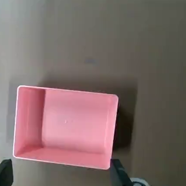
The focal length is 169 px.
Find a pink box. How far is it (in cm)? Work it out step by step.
Position in the image: (62, 156)
Opposite edges: (60, 164), (68, 90)
Size in the image = √((68 − 60)² + (164 − 90)²) = 74 px
True size ≈ 25.8 cm
Depth = focal length × true size ÷ size in the image = 169 × 25.8 ÷ 74 = 58.9 cm
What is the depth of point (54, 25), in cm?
61.4
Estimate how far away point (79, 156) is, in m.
0.593
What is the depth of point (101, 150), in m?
0.632
